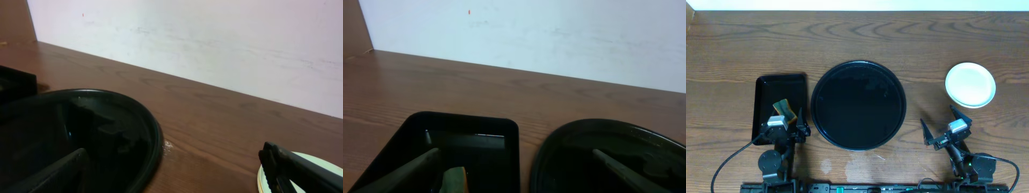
Distance from the claw tips to the sponge at (x=456, y=179) is estimated at 16.6 cm.
